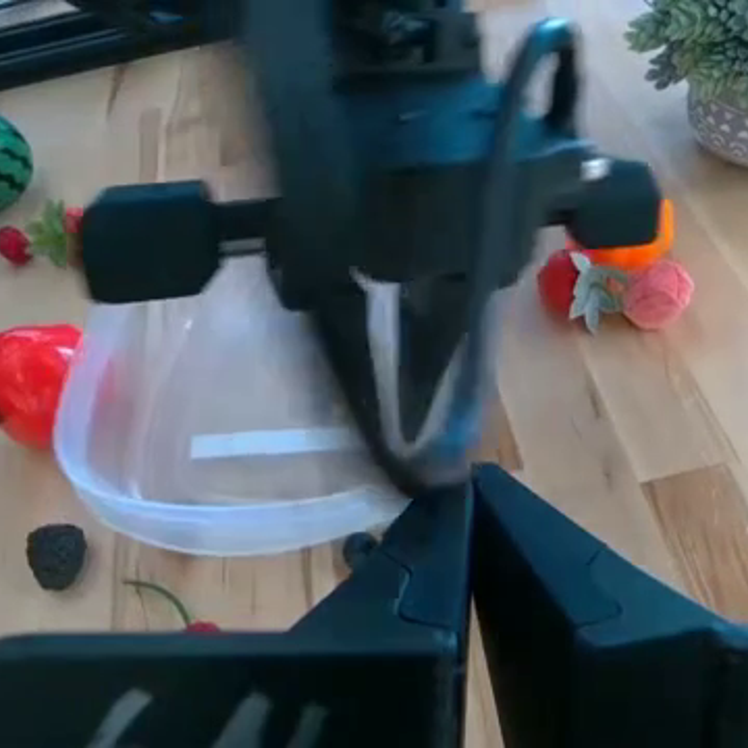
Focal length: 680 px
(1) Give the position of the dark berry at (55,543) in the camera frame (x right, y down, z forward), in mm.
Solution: (-151, 70, 283)
